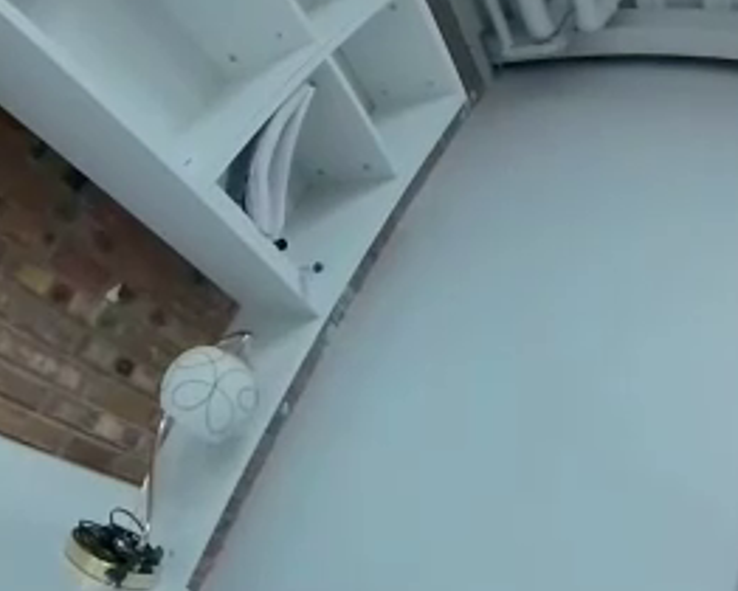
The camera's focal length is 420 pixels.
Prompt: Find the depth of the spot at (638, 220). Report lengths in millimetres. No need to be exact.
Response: around 945 mm

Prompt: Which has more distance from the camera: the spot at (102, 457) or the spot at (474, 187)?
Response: the spot at (474, 187)

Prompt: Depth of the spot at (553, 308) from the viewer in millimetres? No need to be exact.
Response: around 890 mm

